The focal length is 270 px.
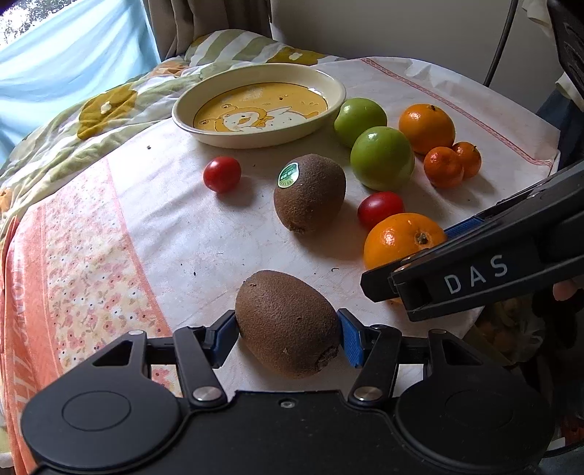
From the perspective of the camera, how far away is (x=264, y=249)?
198 millimetres

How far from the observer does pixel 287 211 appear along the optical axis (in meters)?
0.18

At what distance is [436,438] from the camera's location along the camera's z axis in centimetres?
4.1

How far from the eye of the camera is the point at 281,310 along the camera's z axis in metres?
0.13

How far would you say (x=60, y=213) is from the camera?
240 mm

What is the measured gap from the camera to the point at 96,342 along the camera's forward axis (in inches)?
6.35

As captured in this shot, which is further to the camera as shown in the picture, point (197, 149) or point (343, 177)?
point (197, 149)

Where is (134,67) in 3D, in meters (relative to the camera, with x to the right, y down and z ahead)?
(-0.811, -0.988, 1.021)

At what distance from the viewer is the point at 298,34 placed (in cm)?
103.1

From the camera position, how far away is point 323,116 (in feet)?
0.76

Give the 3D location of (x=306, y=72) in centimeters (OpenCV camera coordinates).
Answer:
(2.6, -24.7, 31.2)

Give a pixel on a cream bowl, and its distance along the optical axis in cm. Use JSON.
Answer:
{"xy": [255, 137], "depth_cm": 22.6}

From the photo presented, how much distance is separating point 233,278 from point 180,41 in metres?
1.31

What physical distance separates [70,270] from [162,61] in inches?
48.28

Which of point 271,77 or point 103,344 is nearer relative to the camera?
point 103,344

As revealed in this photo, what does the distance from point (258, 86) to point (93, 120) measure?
0.75 metres

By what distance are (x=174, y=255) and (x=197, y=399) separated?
15.9 cm

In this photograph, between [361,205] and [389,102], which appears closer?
[361,205]
